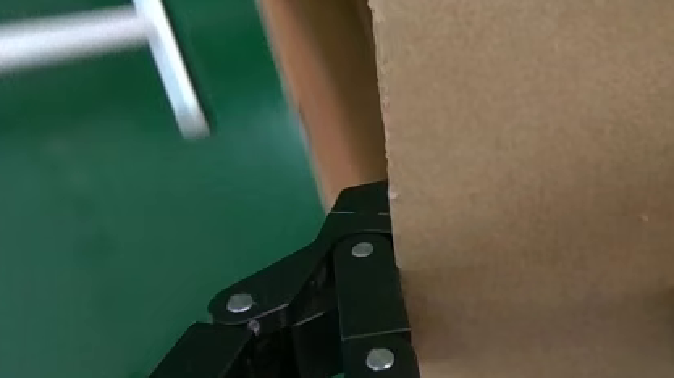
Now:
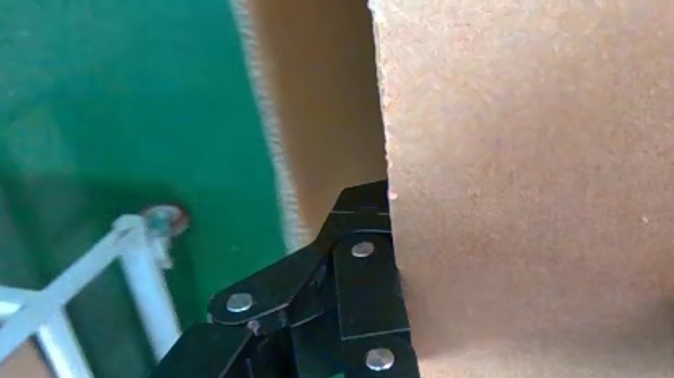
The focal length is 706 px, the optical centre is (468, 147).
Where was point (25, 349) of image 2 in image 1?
out of view
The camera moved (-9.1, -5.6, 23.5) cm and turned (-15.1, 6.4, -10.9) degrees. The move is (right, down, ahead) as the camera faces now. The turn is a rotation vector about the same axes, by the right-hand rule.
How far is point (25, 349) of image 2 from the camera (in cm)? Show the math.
Same point in image 1: out of view, so can't triangulate
Depth by eye ~ 100.8 cm
